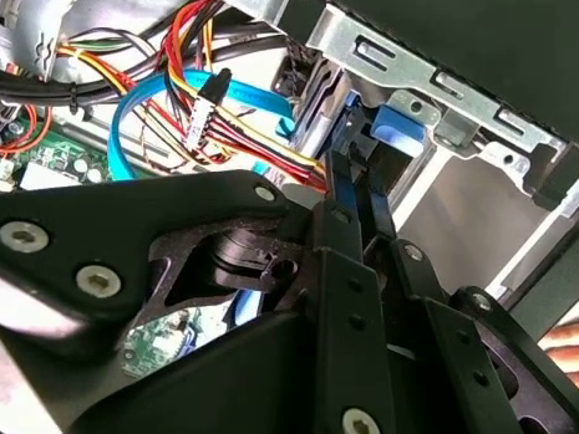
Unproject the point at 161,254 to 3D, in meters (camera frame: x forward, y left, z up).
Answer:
(0.090, 0.023, -0.007)

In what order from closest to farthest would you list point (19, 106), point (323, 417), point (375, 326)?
1. point (323, 417)
2. point (375, 326)
3. point (19, 106)

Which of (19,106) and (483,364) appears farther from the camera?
(19,106)

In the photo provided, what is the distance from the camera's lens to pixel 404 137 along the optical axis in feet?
0.490

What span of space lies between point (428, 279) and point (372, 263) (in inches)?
0.66

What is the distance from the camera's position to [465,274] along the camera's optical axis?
0.226 metres

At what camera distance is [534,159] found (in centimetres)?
15.2

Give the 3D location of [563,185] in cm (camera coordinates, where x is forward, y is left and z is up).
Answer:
(14.8, -8.5, 1.0)

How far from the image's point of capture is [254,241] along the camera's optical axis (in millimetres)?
109

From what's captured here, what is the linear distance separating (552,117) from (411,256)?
0.058m

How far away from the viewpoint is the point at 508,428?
0.074 meters

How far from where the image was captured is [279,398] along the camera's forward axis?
72 millimetres

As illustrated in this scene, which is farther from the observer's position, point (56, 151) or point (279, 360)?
point (56, 151)

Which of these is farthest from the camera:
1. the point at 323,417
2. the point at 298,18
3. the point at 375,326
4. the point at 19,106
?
the point at 19,106

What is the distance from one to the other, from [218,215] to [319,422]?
0.158ft

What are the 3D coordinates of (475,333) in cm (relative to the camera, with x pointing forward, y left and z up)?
(9.6, -3.7, -2.3)

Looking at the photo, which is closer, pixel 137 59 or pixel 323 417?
pixel 323 417

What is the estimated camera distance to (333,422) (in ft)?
0.206

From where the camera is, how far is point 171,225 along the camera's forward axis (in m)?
0.088

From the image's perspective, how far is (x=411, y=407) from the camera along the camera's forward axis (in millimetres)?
81

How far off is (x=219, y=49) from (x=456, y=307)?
0.524 ft

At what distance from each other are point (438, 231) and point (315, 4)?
0.176 metres

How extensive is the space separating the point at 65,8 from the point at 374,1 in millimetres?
170
